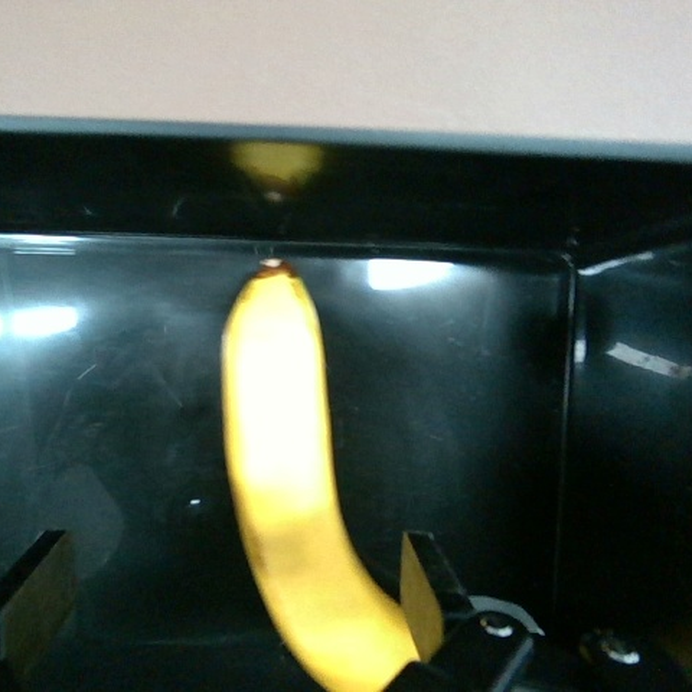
**Question:** Lateral offset direction of the banana seen at <276, 434> relative to the TCP: left or right? Reply in plain English.
**Answer:** From what I can see, right.

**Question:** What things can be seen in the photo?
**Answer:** A banana, a shiny black bin, gripper jaws, a pale surface

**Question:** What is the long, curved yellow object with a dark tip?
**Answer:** It is a banana.

**Question:** What forward distance along the tool axis separates the fingertips from the banana seen at <276, 434>? I need it in centimetres. Round it. Reply in plain English.
**Answer:** The banana seen at <276, 434> is 3 cm ahead.

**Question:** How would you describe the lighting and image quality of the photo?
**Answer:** Slightly blurry, with bright glare and overexposed highlights

